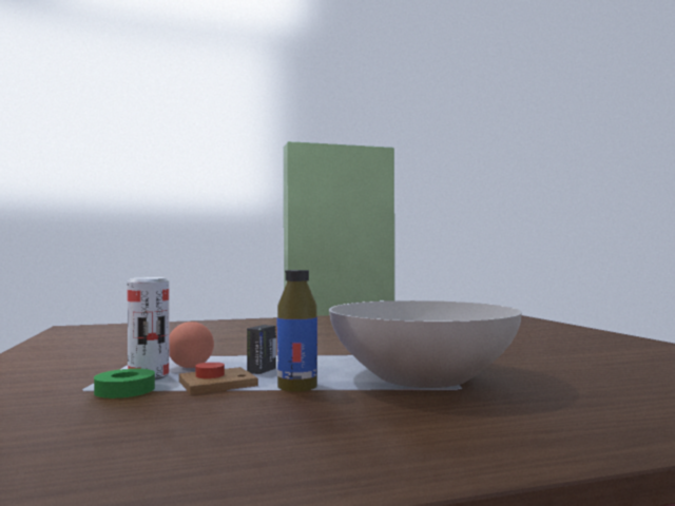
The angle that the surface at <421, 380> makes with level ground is 39°.
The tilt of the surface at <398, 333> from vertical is 16°.
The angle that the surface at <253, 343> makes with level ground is 90°.
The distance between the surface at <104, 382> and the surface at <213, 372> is 12.4 centimetres.
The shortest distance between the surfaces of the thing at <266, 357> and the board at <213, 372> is 1.1 centimetres.
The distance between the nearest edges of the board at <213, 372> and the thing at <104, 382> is 3.1 centimetres.
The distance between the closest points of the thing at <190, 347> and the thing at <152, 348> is 1.0 centimetres.
